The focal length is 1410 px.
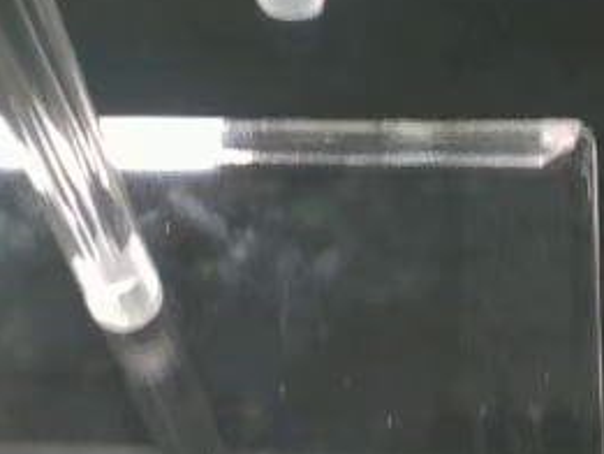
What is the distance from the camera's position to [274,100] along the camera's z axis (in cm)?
33.5

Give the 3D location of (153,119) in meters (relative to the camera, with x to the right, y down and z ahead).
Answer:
(-0.035, -0.025, 0.333)

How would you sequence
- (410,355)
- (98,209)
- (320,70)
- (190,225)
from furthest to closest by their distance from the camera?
(320,70), (190,225), (410,355), (98,209)

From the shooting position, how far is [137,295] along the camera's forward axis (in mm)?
292

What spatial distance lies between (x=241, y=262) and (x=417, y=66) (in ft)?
0.223

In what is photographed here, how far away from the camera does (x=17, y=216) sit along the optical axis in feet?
1.050

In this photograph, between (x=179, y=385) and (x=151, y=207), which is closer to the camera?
(x=179, y=385)

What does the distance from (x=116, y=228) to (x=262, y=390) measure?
0.152 feet

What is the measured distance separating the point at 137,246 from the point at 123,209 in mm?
15

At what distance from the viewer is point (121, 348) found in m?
0.298

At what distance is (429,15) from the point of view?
13.57 inches

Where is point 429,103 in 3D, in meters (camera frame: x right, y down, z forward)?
(0.030, -0.029, 0.330)

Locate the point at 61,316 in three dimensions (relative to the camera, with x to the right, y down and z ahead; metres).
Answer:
(-0.052, 0.019, 0.304)

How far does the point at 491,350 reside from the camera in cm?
29.0

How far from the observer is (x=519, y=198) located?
310 mm

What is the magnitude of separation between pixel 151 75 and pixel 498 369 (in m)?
0.115

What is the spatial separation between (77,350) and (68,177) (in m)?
0.058

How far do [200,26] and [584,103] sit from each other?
0.096m

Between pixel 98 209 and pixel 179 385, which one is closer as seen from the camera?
pixel 98 209

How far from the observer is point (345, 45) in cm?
34.2

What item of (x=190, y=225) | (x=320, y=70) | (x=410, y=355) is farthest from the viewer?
(x=320, y=70)

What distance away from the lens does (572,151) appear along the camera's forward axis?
316mm

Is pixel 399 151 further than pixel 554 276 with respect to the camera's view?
Yes
